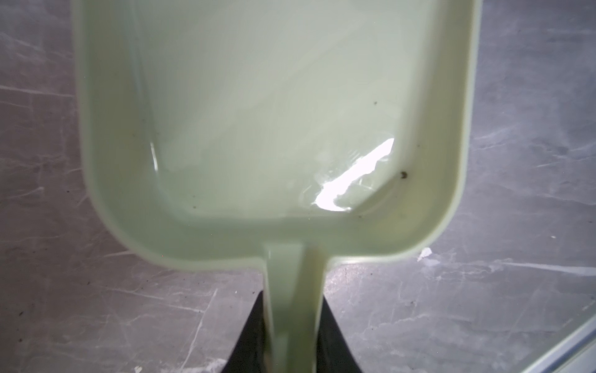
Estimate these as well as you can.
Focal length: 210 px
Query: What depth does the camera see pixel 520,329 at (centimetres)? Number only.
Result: 17.4
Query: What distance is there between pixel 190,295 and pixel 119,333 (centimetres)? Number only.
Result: 6.5
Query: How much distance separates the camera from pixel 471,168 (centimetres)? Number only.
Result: 16.4
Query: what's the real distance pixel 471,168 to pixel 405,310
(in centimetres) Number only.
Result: 11.9
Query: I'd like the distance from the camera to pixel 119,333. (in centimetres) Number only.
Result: 16.8
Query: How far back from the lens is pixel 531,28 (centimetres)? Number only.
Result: 15.8
